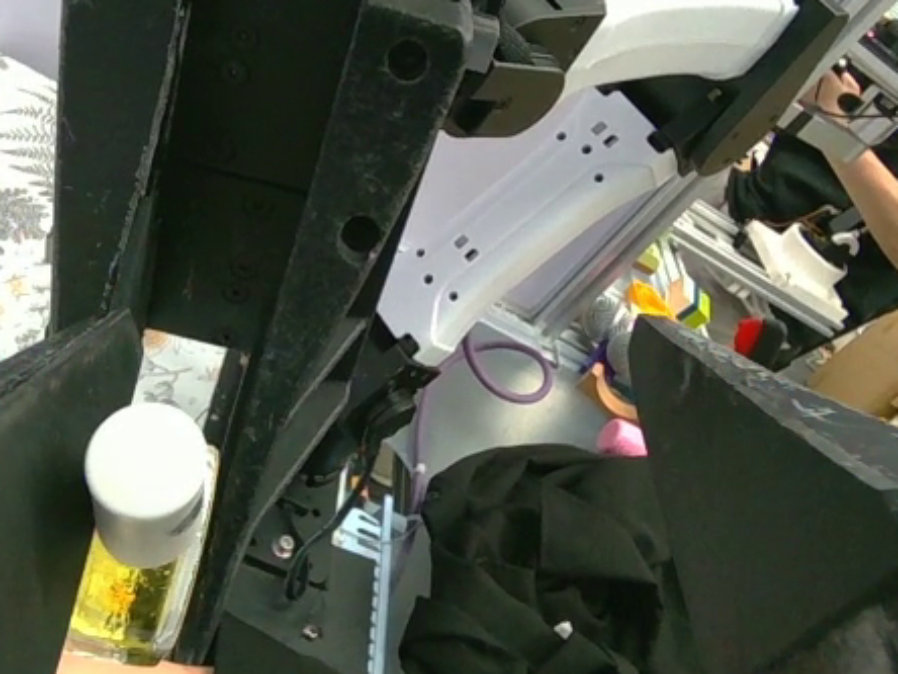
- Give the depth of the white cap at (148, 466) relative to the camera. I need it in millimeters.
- 117 millimeters or so.
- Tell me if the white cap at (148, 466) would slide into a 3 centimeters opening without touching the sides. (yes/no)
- yes
